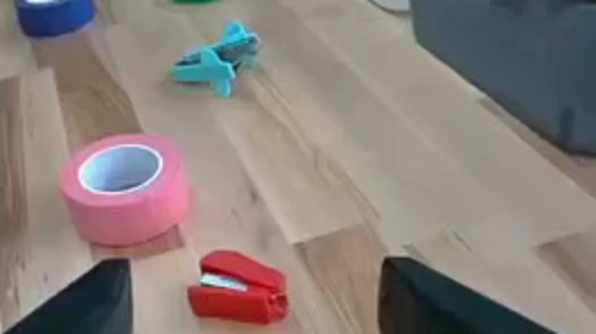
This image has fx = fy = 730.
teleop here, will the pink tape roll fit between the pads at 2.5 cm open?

nope

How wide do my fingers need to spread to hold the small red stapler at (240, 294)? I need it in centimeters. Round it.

~3 cm

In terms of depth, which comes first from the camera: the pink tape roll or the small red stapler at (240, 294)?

the small red stapler

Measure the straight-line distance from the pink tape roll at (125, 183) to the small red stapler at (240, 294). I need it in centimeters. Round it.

~10 cm

